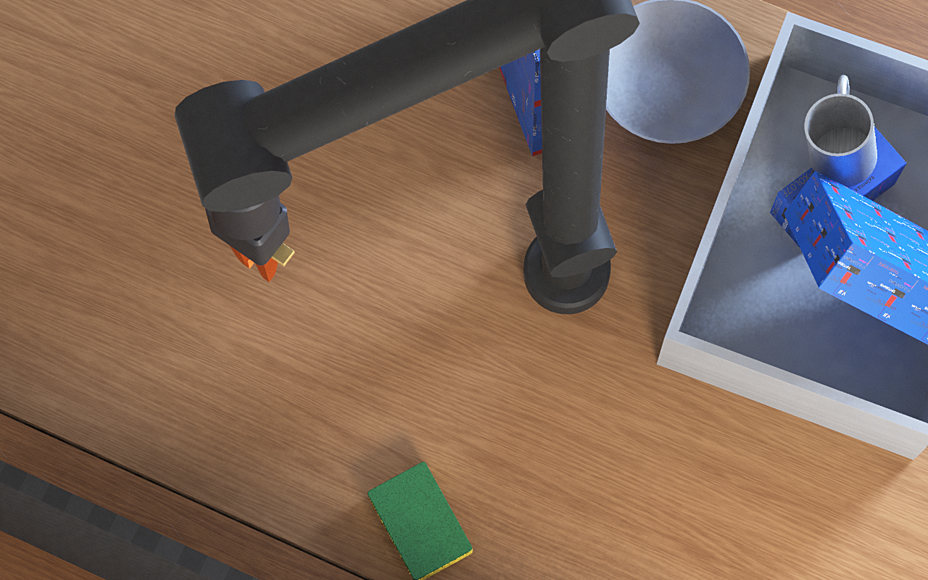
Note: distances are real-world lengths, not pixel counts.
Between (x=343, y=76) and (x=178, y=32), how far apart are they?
0.87 metres

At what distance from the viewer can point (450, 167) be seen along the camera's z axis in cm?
233.3

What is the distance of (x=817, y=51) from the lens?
2287 millimetres

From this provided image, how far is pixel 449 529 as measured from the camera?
2.19 m

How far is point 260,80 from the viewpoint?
2367mm

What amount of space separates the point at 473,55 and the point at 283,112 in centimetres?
15.6

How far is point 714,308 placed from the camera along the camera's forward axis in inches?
89.65

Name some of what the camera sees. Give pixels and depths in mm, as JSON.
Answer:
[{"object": "bowl", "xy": [677, 72], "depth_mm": 2354}]

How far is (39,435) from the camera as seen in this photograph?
3.14 meters

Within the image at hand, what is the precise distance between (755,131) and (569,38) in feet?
2.81

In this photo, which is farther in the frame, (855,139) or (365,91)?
(855,139)

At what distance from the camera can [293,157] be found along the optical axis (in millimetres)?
1603

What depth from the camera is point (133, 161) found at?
92.22 inches

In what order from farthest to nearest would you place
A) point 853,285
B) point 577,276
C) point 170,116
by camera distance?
point 170,116
point 577,276
point 853,285

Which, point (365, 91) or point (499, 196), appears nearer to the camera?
point (365, 91)

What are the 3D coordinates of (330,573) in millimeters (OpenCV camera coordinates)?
(-203, 431, 3074)

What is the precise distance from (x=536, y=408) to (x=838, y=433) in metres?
0.33

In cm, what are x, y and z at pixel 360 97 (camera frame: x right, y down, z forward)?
(-8.0, -14.8, 156.0)
